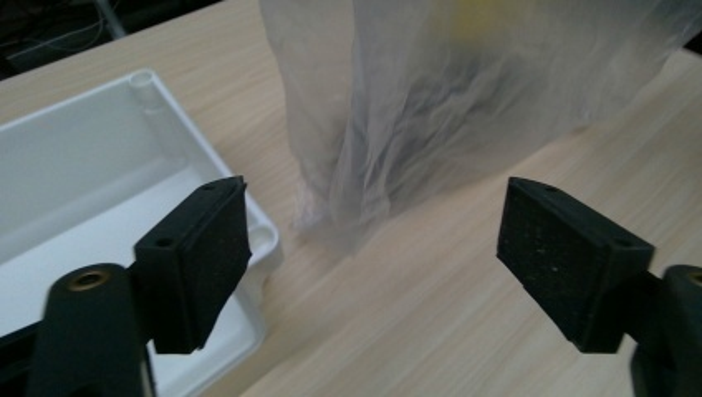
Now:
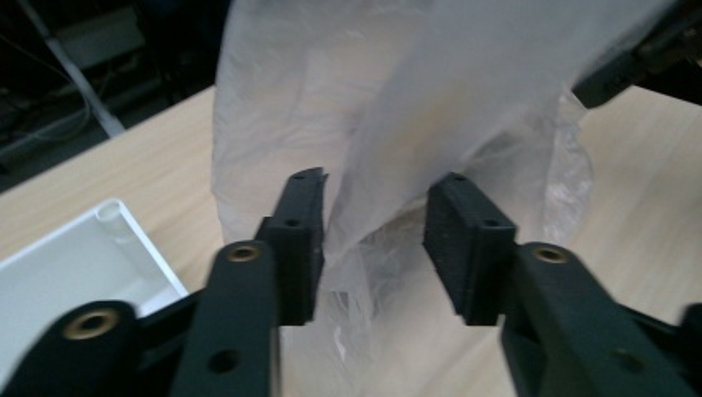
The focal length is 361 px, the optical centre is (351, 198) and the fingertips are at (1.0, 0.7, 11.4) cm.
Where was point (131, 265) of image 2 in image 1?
[155, 141]
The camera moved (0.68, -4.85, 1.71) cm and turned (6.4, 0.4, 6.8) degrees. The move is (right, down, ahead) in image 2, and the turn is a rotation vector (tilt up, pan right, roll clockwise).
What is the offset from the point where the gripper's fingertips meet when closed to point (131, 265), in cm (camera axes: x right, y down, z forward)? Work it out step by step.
In image 1: (155, 141)
Lens distortion: small
Corrected for the turn = (155, 141) rotated by (-6.4, -0.4, -6.8) degrees = (150, 205)
Parallax in y = 205 - 265 = -60 px
Pixels from centre = 205 - 198 = 7 px
Depth = (focal length * move down - pixels from centre * move ahead) / parallax = (361 * (-4.85) - 7 * 1.71) / (-60) = (-1750.85 - 11.97) / (-60) = -1762.82 / (-60) = 29.4 cm
Right of the camera ≈ -18.1 cm
Down from the camera ≈ 5.5 cm
Offset = (right, down, depth) - fingertips = (-18.1, 5.5, 29.4) - (1.0, 0.7, 11.4) = (-19.1, 4.8, 18.0) cm
Between the fingers? no
